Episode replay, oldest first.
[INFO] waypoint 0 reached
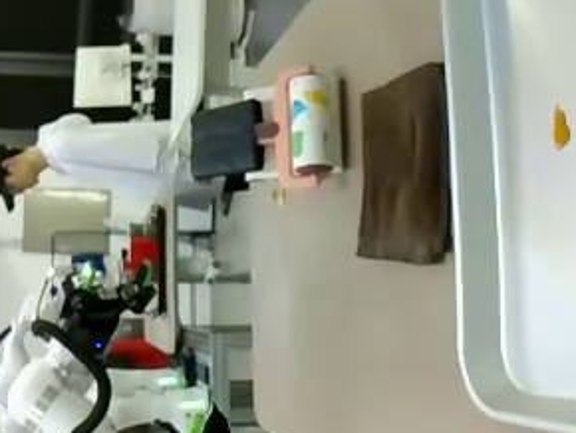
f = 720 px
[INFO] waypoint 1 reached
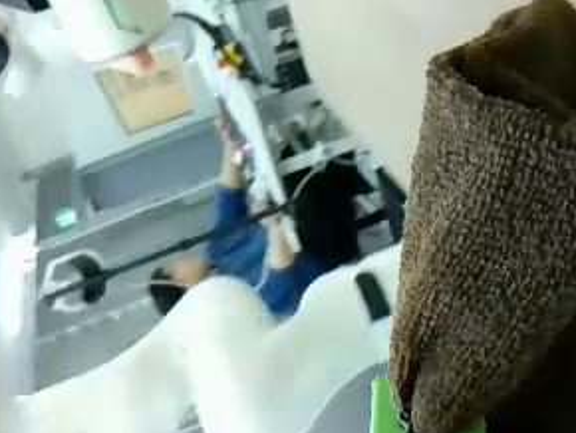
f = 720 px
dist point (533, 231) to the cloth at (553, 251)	0.005 meters
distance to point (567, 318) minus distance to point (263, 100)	-2.100 meters
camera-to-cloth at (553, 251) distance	0.114 meters
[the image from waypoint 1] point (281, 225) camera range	2.262 meters
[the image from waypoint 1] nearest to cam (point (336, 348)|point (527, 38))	point (527, 38)
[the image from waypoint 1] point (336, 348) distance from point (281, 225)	1.563 meters
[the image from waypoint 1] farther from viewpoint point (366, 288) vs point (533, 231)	point (366, 288)
